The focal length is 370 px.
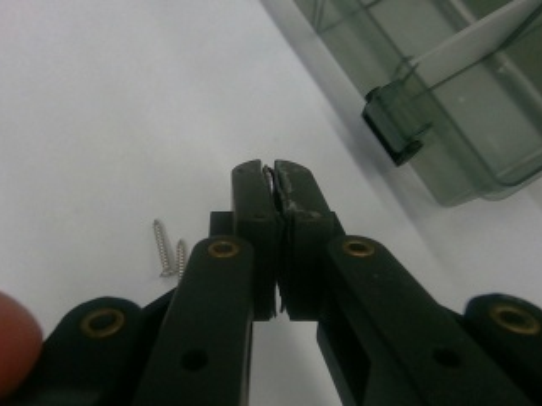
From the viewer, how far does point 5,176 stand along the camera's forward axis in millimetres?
158

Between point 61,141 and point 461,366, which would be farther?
point 61,141

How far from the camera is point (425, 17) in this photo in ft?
0.56

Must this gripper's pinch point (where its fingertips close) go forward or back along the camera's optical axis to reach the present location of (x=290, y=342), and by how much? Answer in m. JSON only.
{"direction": "forward", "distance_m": 0.033}

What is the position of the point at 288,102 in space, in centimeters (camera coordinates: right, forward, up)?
(0.8, 16.4, 4.5)

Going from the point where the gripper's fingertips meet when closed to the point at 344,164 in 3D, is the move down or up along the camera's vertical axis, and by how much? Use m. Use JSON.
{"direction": "up", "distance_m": 0.023}

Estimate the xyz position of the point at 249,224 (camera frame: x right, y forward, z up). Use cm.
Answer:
(-0.5, 8.1, -0.5)

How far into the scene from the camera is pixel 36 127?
6.37 inches

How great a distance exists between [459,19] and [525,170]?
0.07m

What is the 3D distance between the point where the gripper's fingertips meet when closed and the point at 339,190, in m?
0.05

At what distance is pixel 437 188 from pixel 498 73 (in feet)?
0.21

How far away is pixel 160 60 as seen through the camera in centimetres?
16.8

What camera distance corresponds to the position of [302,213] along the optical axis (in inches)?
3.26

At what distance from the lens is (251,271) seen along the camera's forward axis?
0.07m

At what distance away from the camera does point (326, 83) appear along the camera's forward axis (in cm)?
16.5

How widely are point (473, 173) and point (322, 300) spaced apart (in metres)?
0.07

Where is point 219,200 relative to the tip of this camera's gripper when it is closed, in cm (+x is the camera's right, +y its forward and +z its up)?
(-2.2, 4.4, 0.8)

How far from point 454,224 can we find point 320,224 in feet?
0.32

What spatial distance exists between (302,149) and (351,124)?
24mm

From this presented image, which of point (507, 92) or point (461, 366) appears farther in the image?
point (507, 92)

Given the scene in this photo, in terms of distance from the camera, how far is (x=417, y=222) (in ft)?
0.51

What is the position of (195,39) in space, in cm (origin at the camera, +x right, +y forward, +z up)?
(-3.5, 16.9, 7.6)

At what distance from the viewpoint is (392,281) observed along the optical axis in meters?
0.07

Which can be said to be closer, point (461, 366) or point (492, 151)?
point (461, 366)

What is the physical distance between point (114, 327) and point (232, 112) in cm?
12.3
